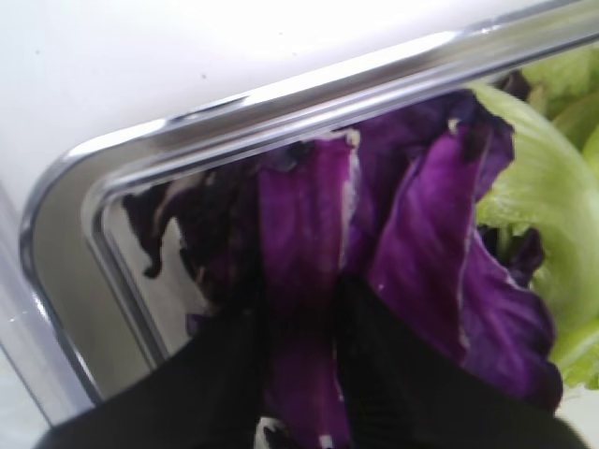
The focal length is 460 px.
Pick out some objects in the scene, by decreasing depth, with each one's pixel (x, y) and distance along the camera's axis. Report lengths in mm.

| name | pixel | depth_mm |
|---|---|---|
| green lettuce leaf | [576, 354] | 140 |
| green lettuce leaf | [557, 81] | 134 |
| green lettuce leaf | [577, 121] | 126 |
| green lettuce leaf | [549, 188] | 122 |
| purple cabbage leaf | [430, 265] | 114 |
| purple cabbage leaf | [305, 210] | 106 |

